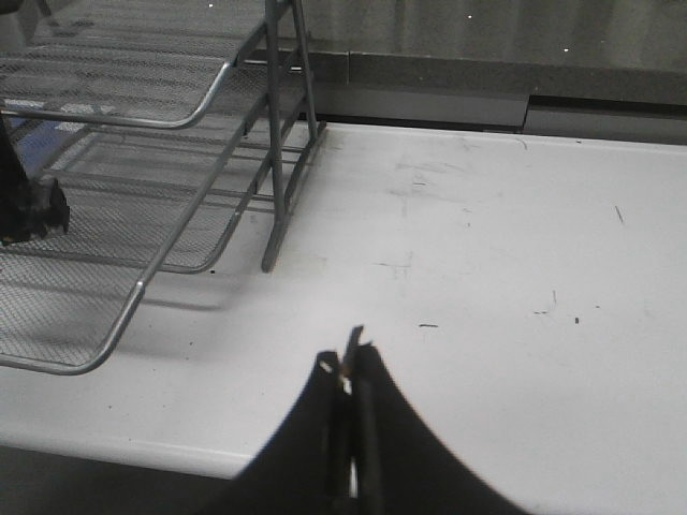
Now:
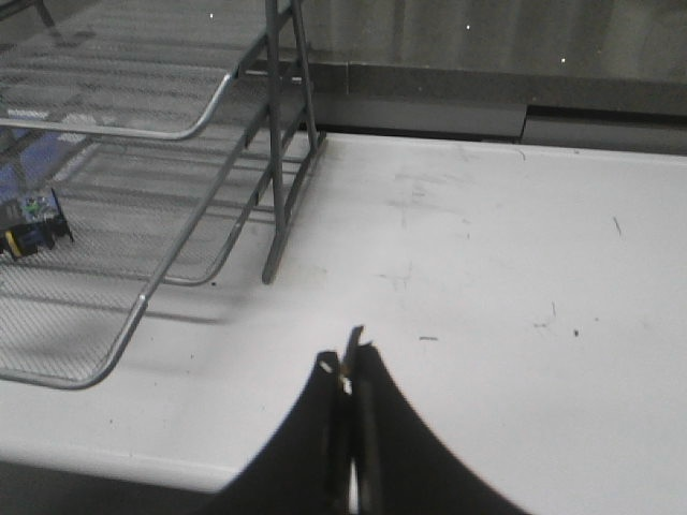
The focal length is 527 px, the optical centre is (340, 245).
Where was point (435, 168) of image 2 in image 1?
[436, 159]
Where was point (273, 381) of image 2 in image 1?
[271, 368]
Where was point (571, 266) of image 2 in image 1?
[572, 255]
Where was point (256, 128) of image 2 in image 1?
[254, 117]
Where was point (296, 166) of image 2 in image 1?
[296, 156]
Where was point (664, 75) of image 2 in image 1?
[667, 64]
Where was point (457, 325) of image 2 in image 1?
[457, 313]
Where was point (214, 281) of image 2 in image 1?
[212, 269]
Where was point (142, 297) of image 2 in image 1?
[139, 285]
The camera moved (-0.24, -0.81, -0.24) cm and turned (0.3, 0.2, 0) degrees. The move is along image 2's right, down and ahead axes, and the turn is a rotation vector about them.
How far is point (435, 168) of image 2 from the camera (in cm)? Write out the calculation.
Match in image 1: (436, 159)
Lens distortion: small
Corrected for the turn = (436, 159) rotated by (-0.3, -0.2, 0) degrees = (434, 162)
Shift in y = 162 − 168 = -6 px, too small to triangulate
Estimated depth ≈ 64.6 cm
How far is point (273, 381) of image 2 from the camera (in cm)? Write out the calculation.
Match in image 1: (271, 368)
Lens distortion: small
Corrected for the turn = (271, 368) rotated by (-0.3, -0.2, 0) degrees = (269, 371)
Shift in y = 371 − 381 = -10 px
Pixels from centre = 371 − 245 = 126 px
Depth = (focal length × move down − pixels from centre × move ahead) ÷ shift = (527 × (-0.81) − 126 × (-0.24)) ÷ (-10) = (-426.87 − (-30.24)) ÷ (-10) = -396.63 ÷ (-10) = 39.7 cm
